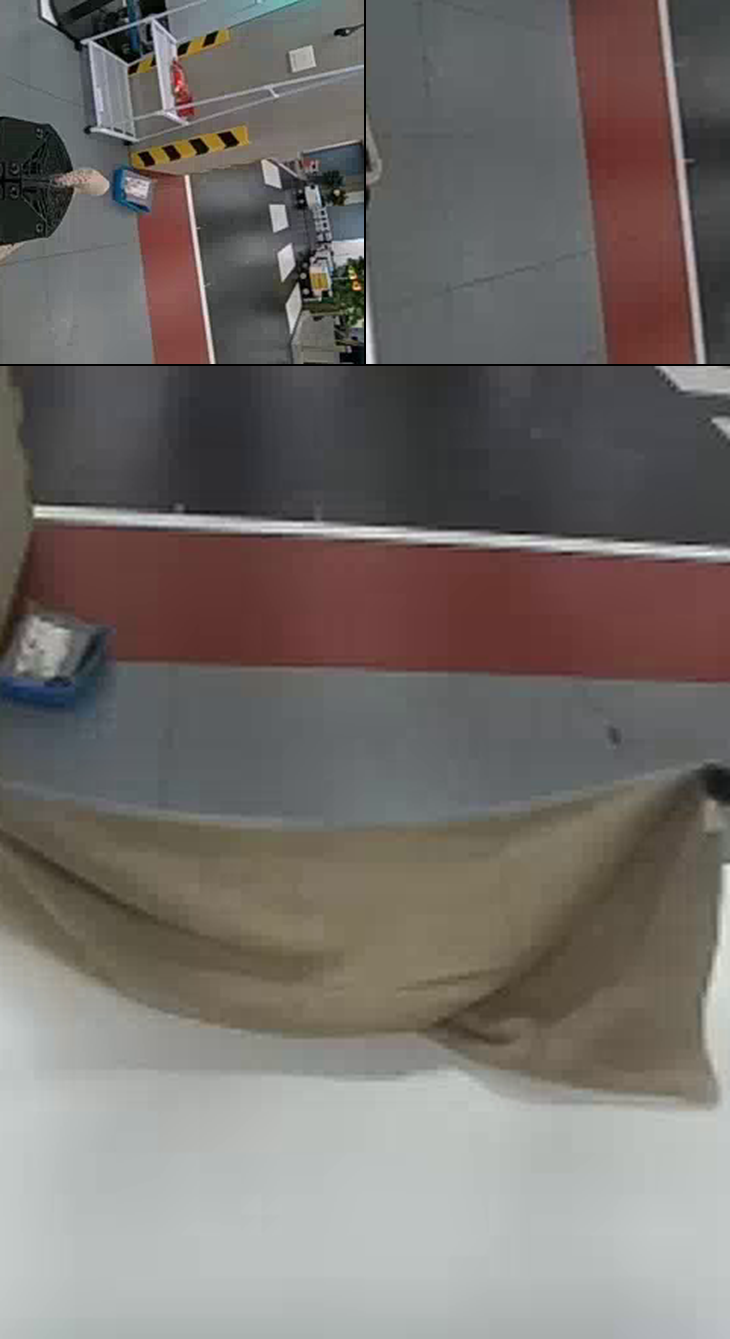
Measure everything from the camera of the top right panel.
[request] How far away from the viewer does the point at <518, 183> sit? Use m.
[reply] The camera is 1.835 m from the point at <518, 183>.
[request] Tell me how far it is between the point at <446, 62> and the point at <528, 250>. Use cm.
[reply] I get 64.9 cm.
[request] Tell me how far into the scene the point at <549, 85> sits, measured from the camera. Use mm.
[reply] Maybe 2033 mm.
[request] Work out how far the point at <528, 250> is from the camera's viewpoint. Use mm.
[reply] Roughly 1829 mm from the viewpoint.
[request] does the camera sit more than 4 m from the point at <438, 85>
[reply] no
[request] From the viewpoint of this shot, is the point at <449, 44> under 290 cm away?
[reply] yes
